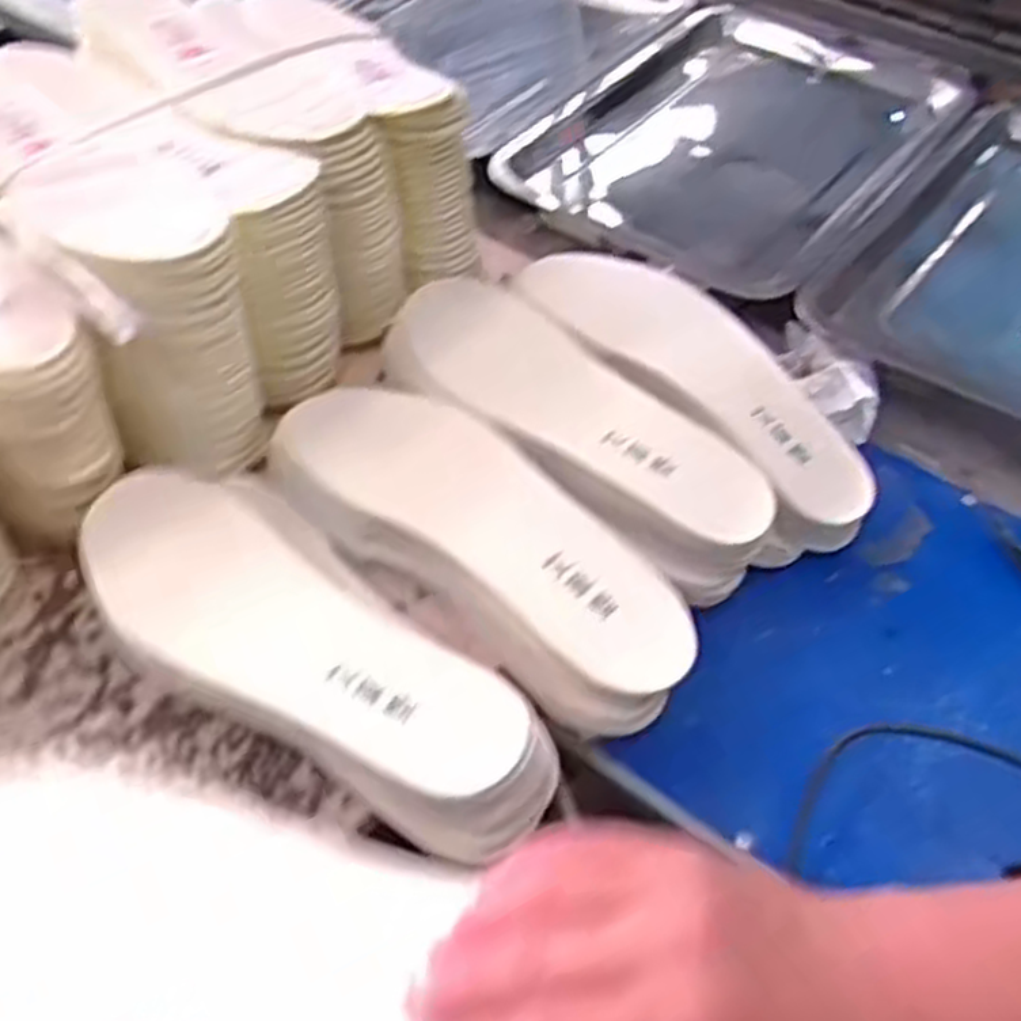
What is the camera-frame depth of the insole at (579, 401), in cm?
60.3
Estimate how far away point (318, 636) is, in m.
0.486
